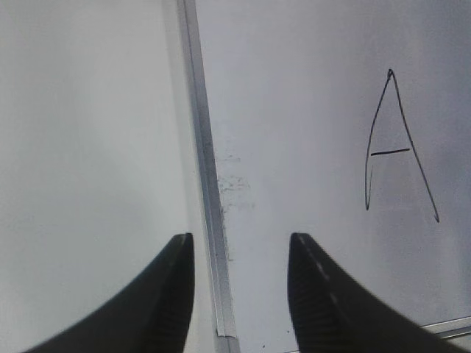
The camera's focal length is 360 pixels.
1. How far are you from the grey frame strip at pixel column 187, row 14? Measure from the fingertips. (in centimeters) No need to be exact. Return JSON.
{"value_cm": 31}
